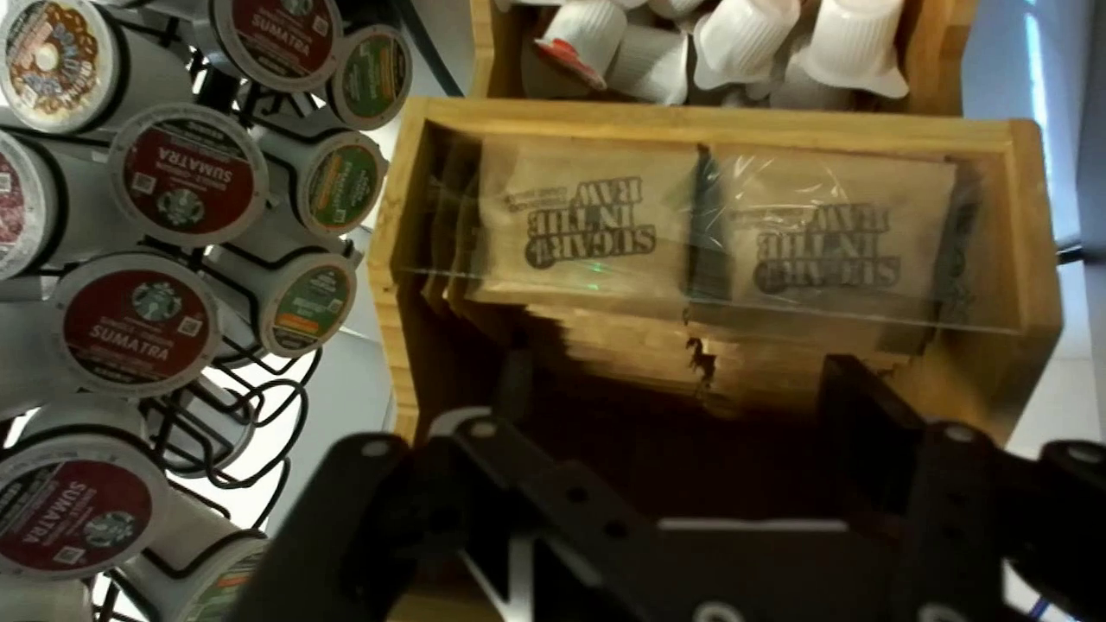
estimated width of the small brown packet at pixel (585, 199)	0.059 m.
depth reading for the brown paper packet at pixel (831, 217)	0.164 m.
